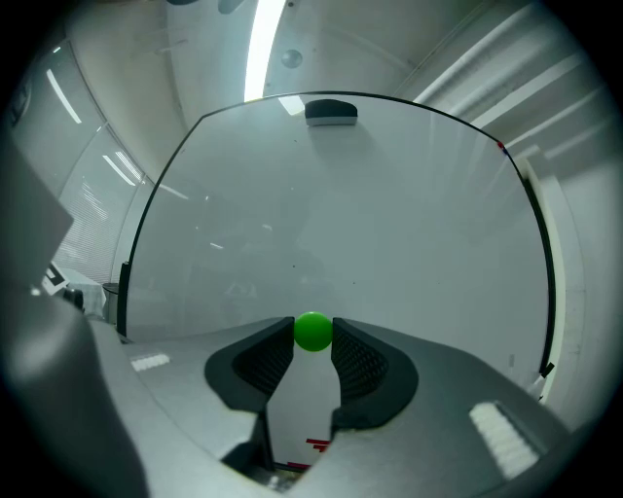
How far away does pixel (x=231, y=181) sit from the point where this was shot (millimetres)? About 241 millimetres
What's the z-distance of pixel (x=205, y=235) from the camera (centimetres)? About 21.6 centimetres
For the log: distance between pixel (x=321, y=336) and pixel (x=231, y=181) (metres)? About 0.285 metres
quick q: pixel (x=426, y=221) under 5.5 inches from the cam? No
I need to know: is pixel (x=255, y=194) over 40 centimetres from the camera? No
